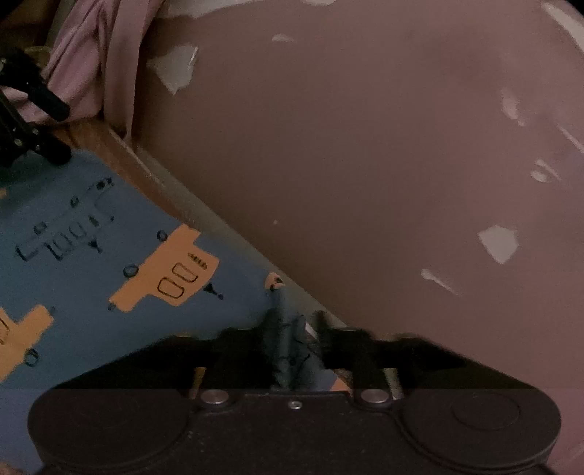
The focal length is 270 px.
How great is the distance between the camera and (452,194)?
17.0cm

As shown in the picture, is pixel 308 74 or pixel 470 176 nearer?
pixel 470 176

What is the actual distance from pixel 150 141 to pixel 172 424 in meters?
0.347

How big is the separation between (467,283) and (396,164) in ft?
0.352

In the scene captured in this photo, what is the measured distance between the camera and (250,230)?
26.1cm

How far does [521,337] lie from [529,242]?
0.277ft

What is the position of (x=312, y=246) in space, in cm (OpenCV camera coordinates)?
(1.3, -0.5, 23.7)

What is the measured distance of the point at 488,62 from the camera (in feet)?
0.397

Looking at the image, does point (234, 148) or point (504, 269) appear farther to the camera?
point (234, 148)

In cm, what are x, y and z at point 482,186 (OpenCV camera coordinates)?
(13.1, -4.7, 15.7)

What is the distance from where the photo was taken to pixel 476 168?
15.5cm

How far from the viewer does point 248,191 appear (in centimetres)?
25.0

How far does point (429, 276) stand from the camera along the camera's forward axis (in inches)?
7.70

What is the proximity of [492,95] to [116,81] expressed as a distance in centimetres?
37.8

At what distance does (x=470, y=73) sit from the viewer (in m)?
0.132

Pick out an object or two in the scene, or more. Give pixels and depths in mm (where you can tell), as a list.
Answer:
- blue patterned pants [84,277]
- wooden floor [106,137]: 267 mm

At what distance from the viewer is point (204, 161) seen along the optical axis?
0.264 m

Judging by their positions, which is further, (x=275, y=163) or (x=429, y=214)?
(x=275, y=163)
